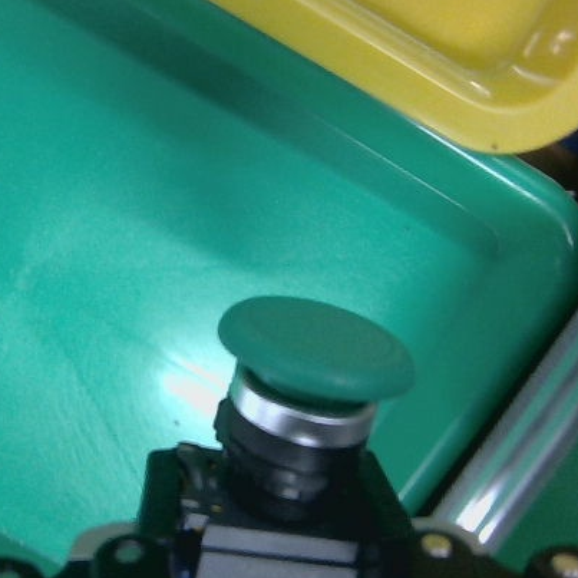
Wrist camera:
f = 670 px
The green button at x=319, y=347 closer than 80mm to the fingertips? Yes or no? yes
